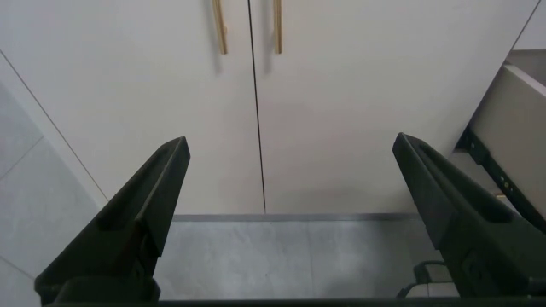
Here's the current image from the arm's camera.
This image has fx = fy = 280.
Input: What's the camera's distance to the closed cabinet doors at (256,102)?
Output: ~50.8 centimeters
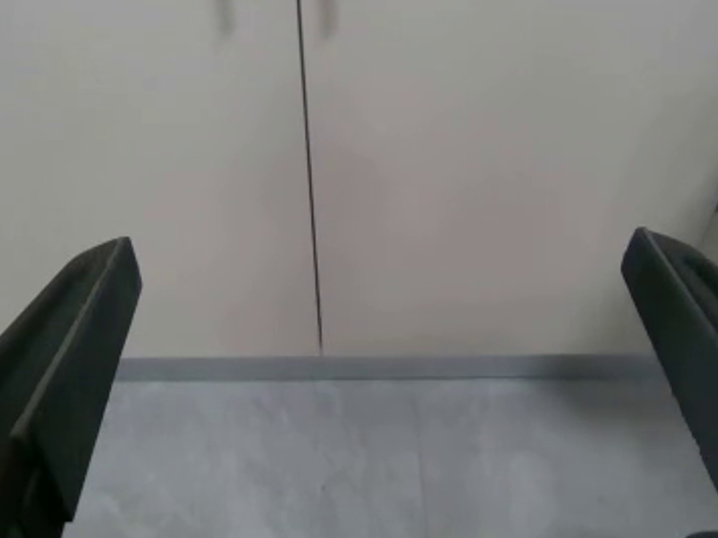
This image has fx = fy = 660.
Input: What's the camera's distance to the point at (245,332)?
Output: ~81.0 centimeters
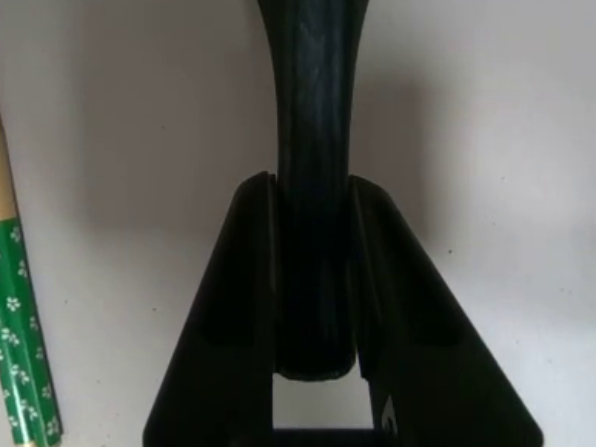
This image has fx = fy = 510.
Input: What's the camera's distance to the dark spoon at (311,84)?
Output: ~10.5 centimeters
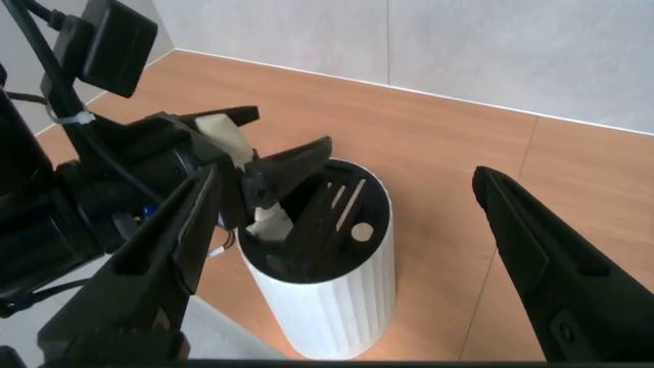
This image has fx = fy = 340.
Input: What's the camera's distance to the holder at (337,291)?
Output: ~29.0 centimeters
